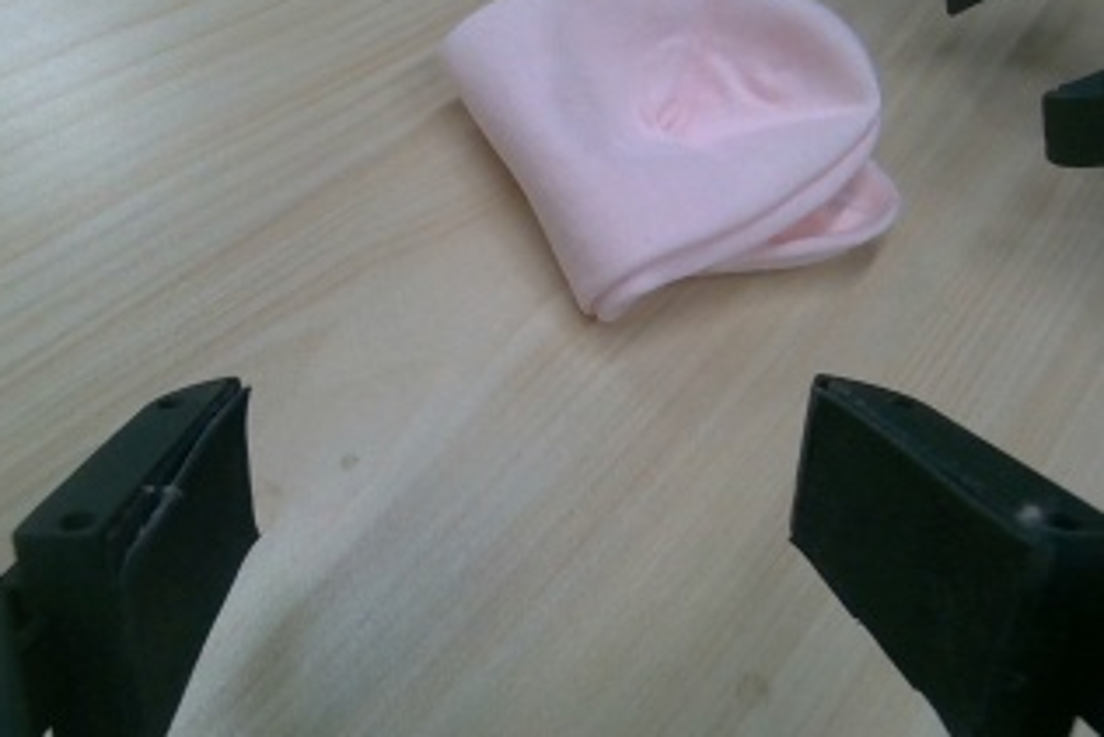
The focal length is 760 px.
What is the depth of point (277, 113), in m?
0.197
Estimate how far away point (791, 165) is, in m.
0.170
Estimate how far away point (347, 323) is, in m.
0.167
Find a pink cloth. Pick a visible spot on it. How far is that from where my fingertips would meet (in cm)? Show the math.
Where the fingertips would meet: at (512, 424), depth ≈ 11.4 cm
Pink cloth: at (676, 120), depth ≈ 19.0 cm
Ahead = object depth - fingertip depth = 19.0 - 11.4 = 7.6 cm
Right of the fingertips ≈ 4.8 cm
Down from the fingertips ≈ -7.1 cm
Straight-line distance = √(ahead² + right² + down²) = √(7.6² + 4.8² + (-7.1)²) = 11.5 cm
